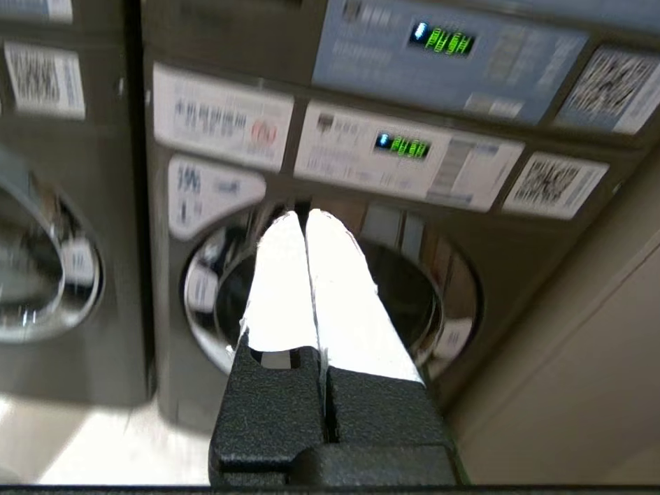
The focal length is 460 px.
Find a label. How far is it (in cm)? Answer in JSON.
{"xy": [219, 118], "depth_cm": 61.5}
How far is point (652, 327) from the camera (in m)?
0.75
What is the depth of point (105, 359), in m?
1.08
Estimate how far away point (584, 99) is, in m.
0.53
